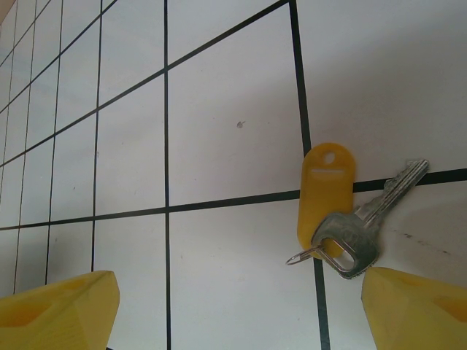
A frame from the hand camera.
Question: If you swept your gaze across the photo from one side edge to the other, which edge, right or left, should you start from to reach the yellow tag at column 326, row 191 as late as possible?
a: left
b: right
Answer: a

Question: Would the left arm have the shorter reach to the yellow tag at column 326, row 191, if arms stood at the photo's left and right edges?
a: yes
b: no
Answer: b

